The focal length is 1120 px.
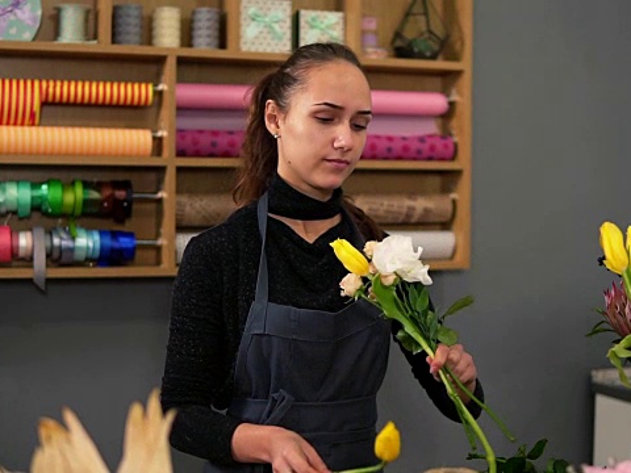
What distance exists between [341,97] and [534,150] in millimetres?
1556

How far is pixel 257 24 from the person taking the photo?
302 centimetres

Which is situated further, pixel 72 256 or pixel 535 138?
pixel 535 138

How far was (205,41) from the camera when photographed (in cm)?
298

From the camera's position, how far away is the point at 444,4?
3.33 m

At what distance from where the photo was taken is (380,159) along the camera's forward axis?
316cm

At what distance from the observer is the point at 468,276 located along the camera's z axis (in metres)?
3.36

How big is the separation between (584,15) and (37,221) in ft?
5.85

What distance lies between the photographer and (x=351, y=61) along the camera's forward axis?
212cm

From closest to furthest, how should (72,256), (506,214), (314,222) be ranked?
1. (314,222)
2. (72,256)
3. (506,214)

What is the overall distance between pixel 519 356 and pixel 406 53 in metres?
0.99

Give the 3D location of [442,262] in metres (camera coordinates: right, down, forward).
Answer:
(0.36, 0.07, 3.21)

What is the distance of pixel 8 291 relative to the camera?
295 cm

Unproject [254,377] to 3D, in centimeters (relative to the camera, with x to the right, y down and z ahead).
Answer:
(-11, 26, 204)

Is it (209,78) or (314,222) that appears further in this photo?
(209,78)

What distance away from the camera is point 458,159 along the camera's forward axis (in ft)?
10.6

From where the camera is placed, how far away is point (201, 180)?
3097 mm

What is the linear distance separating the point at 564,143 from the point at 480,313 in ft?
1.96

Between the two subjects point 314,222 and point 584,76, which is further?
point 584,76

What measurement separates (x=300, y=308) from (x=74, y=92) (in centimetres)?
111

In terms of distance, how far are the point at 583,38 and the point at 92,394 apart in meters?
1.84

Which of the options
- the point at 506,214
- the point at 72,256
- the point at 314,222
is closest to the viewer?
the point at 314,222

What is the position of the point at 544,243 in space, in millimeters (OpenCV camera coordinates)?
(711, 22, 3458)
